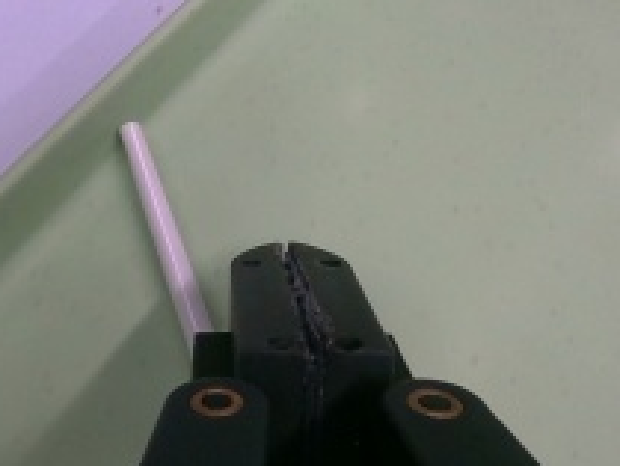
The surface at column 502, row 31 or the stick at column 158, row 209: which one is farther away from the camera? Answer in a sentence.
From the camera's viewpoint, the farther of the surface at column 502, row 31 and the stick at column 158, row 209 is the surface at column 502, row 31.
